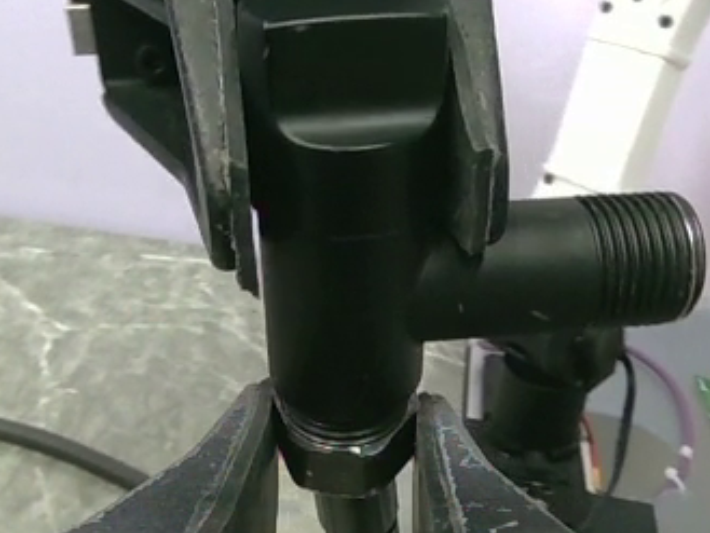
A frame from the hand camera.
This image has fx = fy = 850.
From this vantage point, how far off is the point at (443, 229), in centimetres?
~11 cm.

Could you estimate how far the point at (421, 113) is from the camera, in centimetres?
~10 cm.

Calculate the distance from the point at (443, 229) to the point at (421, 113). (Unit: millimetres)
~17 mm.

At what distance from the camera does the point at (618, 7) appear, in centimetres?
~47 cm.

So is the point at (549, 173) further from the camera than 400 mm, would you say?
Yes.

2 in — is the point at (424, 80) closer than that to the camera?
No.

